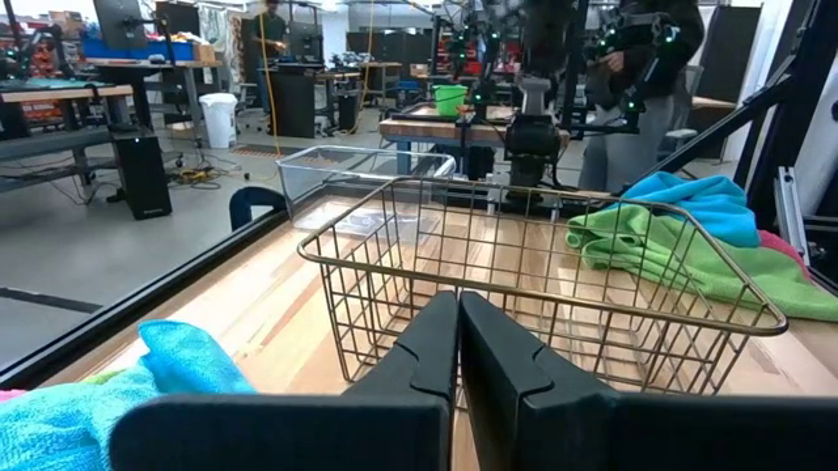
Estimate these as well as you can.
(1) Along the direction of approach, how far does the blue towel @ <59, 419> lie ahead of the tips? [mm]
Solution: Looks like 106 mm.
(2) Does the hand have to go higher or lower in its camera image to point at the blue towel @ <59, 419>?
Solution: Down, in the camera frame.
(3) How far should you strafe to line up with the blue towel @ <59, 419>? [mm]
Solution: Looks like 232 mm to the left.
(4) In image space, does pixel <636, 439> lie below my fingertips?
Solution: Yes.
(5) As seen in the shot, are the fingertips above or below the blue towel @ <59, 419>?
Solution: In the shot, the fingertips are above the blue towel @ <59, 419>.
